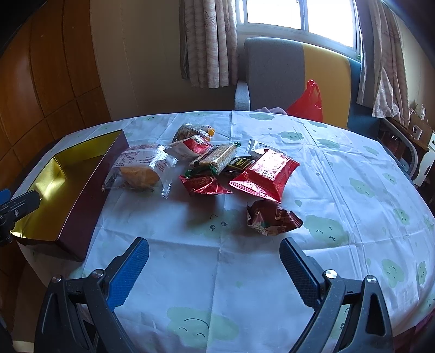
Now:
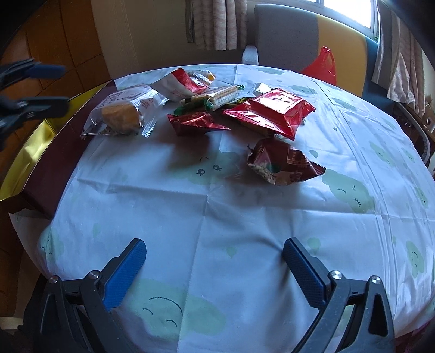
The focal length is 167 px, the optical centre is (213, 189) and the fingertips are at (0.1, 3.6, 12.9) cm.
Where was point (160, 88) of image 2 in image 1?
[173, 153]
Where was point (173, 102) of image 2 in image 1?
[181, 161]
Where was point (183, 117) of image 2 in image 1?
[194, 181]
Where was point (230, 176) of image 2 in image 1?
[234, 231]
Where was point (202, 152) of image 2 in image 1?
[211, 210]
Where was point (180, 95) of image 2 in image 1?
[188, 157]
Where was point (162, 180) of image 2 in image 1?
[183, 236]
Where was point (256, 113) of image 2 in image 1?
[252, 182]
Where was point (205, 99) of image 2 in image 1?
[211, 165]
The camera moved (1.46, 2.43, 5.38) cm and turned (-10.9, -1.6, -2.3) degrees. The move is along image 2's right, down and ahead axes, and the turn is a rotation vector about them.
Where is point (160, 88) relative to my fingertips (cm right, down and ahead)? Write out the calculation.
Match in image 1: (173, 153)
Lens distortion: too large to triangulate
Estimated depth ≈ 16.8 cm
Right of the camera ≈ -6.4 cm
Down from the camera ≈ -12.2 cm
Offset = (right, down, depth) − fingertips = (-6.4, -12.2, 16.8) − (0.1, 3.6, 12.9) = (-6.5, -15.8, 3.9) cm
If I closed now, would that point be between the fingertips? no
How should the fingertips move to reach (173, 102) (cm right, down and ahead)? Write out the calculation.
Match in image 1: (181, 161)
Lens distortion: too large to triangulate
Estimated depth ≈ 23.7 cm
Right of the camera ≈ -6.5 cm
Down from the camera ≈ -14.0 cm
Offset = (right, down, depth) − fingertips = (-6.5, -14.0, 23.7) − (0.1, 3.6, 12.9) = (-6.6, -17.6, 10.8) cm
If I closed now, would that point be between the fingertips? no
